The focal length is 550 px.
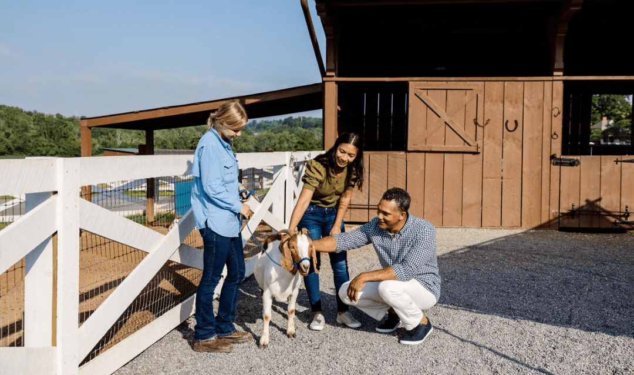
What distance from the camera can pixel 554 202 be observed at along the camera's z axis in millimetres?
9500

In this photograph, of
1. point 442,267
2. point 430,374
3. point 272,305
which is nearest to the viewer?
point 430,374

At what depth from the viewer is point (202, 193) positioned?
142 inches

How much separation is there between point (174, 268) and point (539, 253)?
489 centimetres

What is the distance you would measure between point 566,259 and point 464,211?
8.64ft

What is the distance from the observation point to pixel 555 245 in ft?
26.8

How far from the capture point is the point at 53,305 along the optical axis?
2.73m

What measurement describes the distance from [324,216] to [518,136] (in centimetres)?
625

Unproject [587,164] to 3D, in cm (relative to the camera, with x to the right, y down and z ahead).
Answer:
(461, -40, 937)

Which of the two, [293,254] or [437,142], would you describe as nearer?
[293,254]

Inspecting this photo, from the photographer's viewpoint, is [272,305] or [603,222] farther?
[603,222]

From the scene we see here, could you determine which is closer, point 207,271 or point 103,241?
point 207,271

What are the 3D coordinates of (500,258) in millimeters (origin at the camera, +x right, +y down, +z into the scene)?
(2406, 935, 7207)

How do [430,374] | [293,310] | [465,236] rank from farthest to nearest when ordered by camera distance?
[465,236]
[293,310]
[430,374]

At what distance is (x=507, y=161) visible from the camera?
31.5 ft

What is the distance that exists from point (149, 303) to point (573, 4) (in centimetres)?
795

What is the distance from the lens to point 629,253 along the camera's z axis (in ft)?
25.2

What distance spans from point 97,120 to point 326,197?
8.27 meters

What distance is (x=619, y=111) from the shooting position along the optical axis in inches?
2144

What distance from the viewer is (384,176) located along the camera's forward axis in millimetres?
9766

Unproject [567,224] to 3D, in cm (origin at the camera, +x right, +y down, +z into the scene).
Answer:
(436, 65, 954)

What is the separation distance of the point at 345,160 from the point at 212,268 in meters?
1.32

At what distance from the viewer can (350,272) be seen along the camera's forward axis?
21.1 feet
